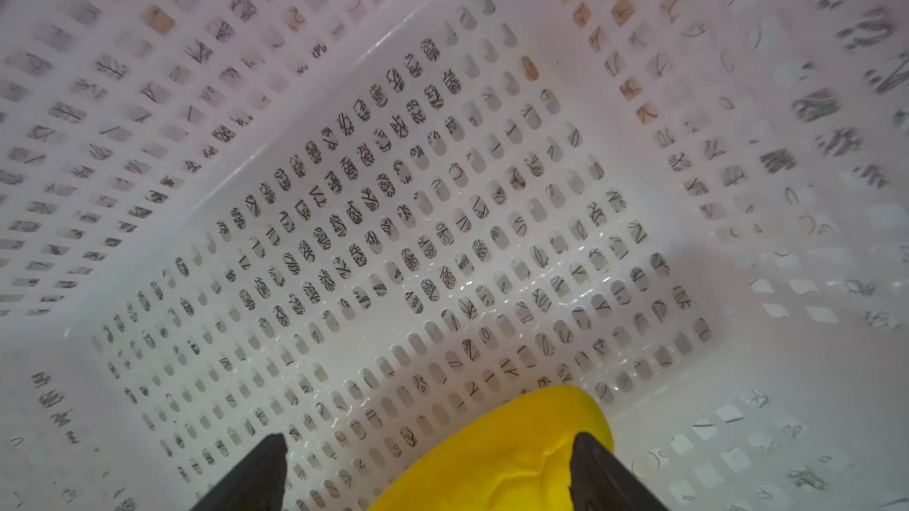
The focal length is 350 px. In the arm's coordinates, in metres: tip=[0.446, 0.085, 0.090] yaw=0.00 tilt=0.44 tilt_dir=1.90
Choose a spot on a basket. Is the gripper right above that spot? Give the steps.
Basket: pixel (97, 114)
Spot straight below the gripper: (448, 360)
Error right in the picture ~ -0.112 m
Error up in the picture ~ 0.093 m
Picture right, in the arm's axes = (cos(yaw), sin(yaw)) = (cos(0.00), sin(0.00)) = (1.000, 0.000)
Picture up, in the arm's axes = (-sin(yaw), cos(yaw)) = (0.000, 1.000)
Move = error right * picture right + error up * picture up = -0.112 * (1.000, 0.000) + 0.093 * (0.000, 1.000) = (-0.112, 0.093) m
New position = tip + move = (0.446, 0.085) + (-0.112, 0.093) = (0.334, 0.178) m
Distance to move = sqrt((-0.112)**2 + 0.093**2) = 0.146 m
Lined up (within 0.02 m)? 0.146 >= 0.02, so no
